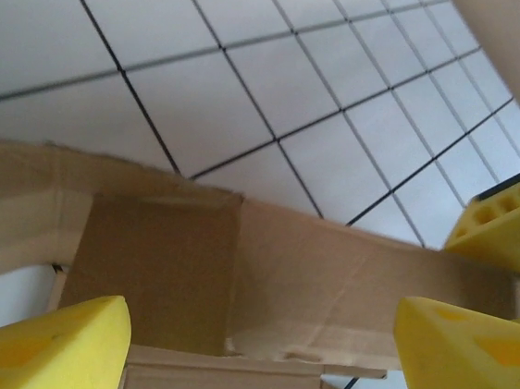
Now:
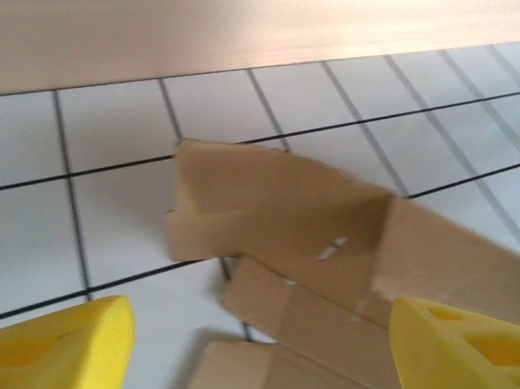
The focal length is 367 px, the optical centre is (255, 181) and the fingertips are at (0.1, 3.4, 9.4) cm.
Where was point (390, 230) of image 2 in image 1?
[245, 255]
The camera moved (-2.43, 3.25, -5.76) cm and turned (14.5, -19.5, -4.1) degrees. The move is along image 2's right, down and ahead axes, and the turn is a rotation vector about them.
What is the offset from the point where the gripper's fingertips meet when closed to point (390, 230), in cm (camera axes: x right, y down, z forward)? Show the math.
Match in image 1: (245, 255)
Lens distortion: small
Corrected for the turn = (245, 255) rotated by (-14.5, 19.5, 4.1) degrees = (370, 371)
Shift in y = 371 - 230 = 141 px
Pixels from centre = 371 - 181 = 190 px
Depth = (focal length × move down - pixels from centre × move ahead) / shift = (367 × 3.25 - 190 × (-5.76)) / 141 = (1192.75 - (-1094.4)) / 141 = 2287.15 / 141 = 16.2 cm
Right of the camera = (x - centre x) × depth / focal length = (390 - 255) × 16.2 / 367 = 6.0 cm
Down from the camera = (y - centre y) × depth / focal length = (230 - 181) × 16.2 / 367 = 2.2 cm
Offset = (right, down, depth) - fingertips = (6.0, 2.2, 16.2) - (0.1, 3.4, 9.4) = (5.9, -1.2, 6.8) cm
If I closed now, would that point be between the fingertips? no
